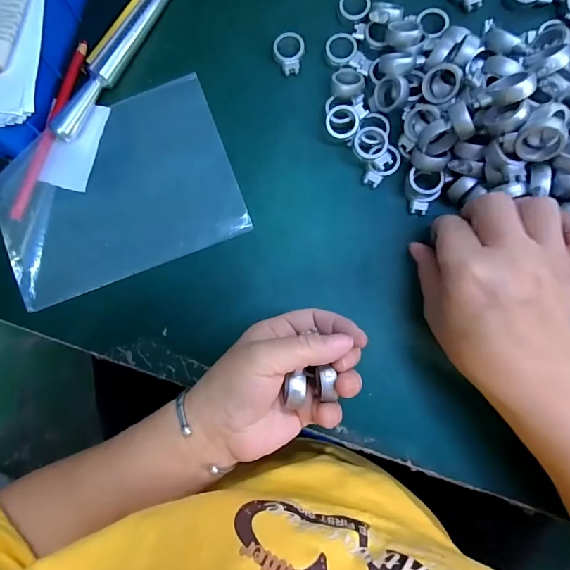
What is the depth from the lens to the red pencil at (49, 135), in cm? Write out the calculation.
Opposite edges: (84, 41), (15, 220)
Physical size across the view ≈ 16.9 cm
Size in pixels = √((84 − 15)² + (220 − 41)²) = 192 px
Focal length ≈ 400 px
Depth = focal length × physical size ÷ size in pixels = 400 × 16.9 ÷ 192 = 35.2 cm
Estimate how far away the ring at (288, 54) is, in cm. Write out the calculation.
Opposite edges: (288, 31), (288, 76)
Physical size across the view ≈ 3.8 cm
Size in pixels = 76 − 31 = 45 px
Depth = focal length × physical size ÷ size in pixels = 400 × 3.8 ÷ 45 = 33.8 cm
